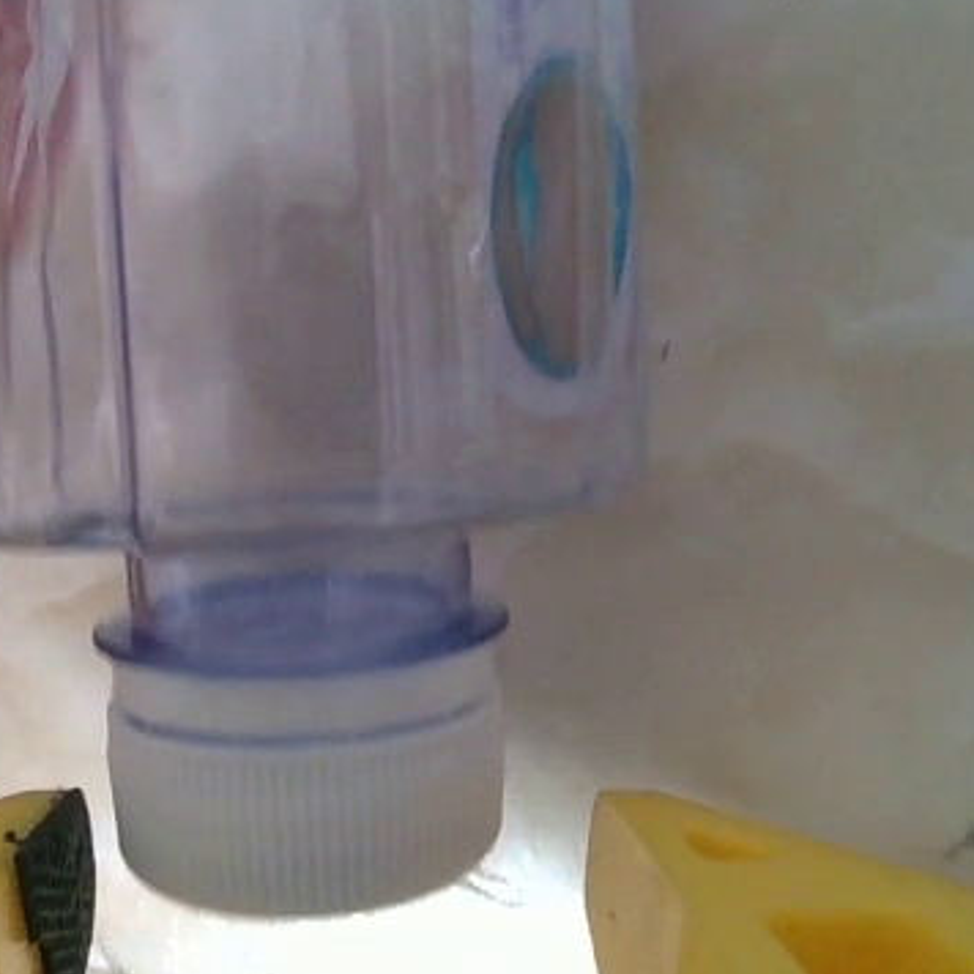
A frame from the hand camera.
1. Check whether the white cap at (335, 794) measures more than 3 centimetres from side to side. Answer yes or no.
no
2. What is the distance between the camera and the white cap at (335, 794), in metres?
Roughly 0.075 metres.
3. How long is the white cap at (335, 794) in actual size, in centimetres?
Approximately 3.1 centimetres.
